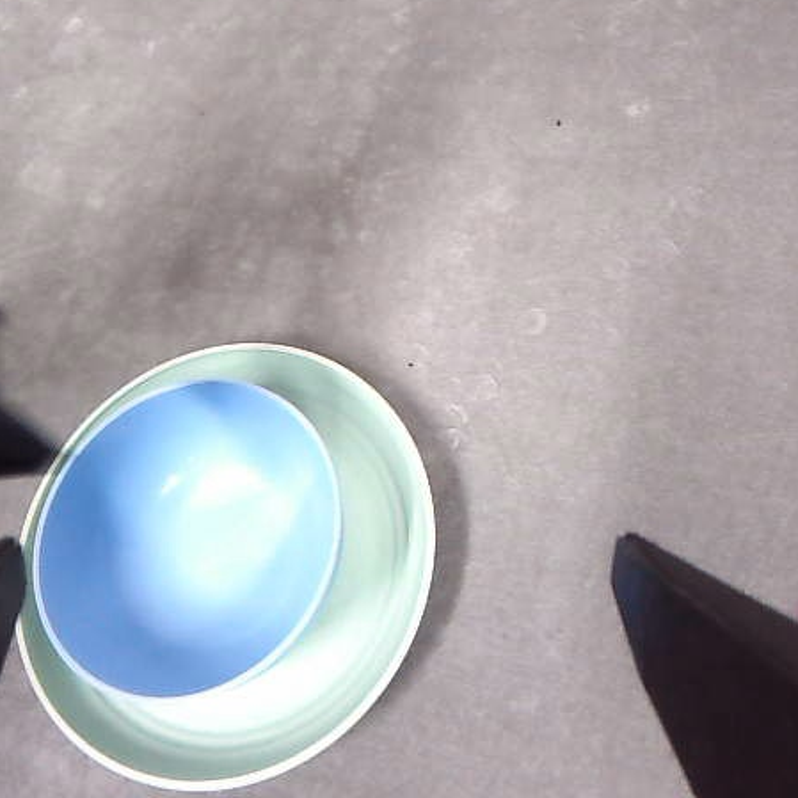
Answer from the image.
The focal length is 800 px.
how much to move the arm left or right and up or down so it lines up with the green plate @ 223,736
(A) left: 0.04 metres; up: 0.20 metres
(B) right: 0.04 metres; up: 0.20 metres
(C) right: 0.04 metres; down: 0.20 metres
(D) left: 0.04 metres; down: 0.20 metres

D

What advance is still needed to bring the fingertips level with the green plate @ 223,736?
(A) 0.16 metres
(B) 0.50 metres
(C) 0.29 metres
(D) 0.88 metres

A

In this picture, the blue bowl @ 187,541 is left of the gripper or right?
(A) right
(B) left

B

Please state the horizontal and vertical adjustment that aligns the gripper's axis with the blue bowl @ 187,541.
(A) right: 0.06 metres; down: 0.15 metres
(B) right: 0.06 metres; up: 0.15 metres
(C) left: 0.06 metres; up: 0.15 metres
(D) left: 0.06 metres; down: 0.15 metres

D

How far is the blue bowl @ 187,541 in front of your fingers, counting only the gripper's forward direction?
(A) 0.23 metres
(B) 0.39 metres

A

